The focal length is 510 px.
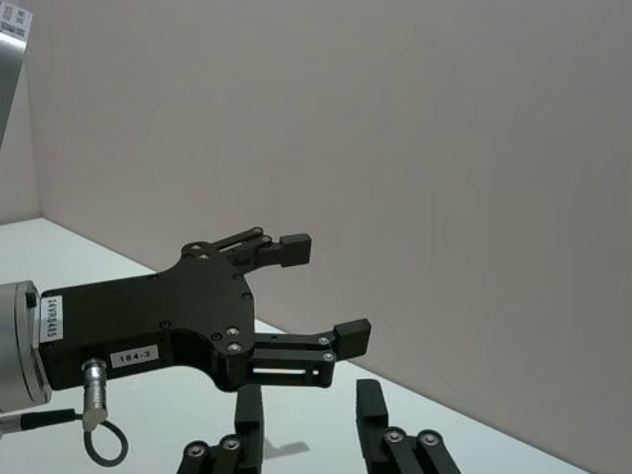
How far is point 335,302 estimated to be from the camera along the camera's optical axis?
510 mm

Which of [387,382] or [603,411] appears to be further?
[387,382]

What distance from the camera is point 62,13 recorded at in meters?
0.66

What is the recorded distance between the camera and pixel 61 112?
720 millimetres

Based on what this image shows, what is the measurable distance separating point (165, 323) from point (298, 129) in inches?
11.80

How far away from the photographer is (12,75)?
5.58 inches

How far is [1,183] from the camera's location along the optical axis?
78.4 cm

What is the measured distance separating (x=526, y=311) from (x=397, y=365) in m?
0.14

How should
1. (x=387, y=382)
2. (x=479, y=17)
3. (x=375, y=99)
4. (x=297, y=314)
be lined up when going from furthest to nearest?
1. (x=297, y=314)
2. (x=387, y=382)
3. (x=375, y=99)
4. (x=479, y=17)

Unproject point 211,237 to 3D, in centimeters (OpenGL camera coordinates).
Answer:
(-12.4, 0.0, -59.3)

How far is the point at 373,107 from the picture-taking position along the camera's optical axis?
43.7cm

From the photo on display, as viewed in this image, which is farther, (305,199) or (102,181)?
(102,181)

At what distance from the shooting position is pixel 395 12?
16.02 inches

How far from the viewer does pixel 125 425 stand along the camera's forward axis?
0.40 m

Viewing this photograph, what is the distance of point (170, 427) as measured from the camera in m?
0.40

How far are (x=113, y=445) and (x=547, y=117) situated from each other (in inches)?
15.93

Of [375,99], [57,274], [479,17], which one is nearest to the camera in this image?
[479,17]

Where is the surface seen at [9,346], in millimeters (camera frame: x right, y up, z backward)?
(-126, -45, -201)

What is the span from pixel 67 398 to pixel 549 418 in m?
0.40

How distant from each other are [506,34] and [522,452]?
33.1cm

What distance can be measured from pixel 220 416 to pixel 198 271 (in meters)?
0.21

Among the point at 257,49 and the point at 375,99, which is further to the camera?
the point at 257,49

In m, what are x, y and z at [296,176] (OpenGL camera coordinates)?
(-0.020, 0.059, -0.501)
